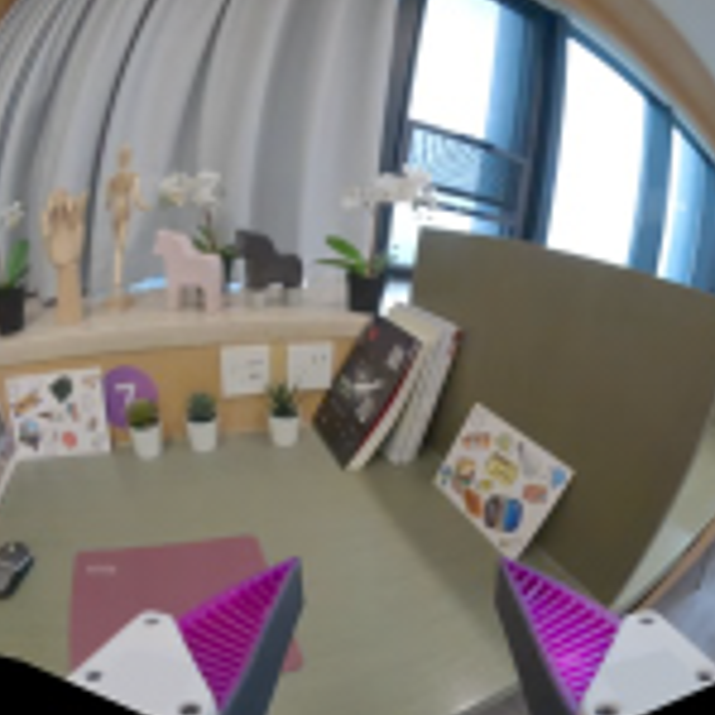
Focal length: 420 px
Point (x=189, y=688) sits 6.4 centimetres from the camera.
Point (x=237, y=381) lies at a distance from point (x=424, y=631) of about 52.0 centimetres.
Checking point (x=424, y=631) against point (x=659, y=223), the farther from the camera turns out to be point (x=659, y=223).
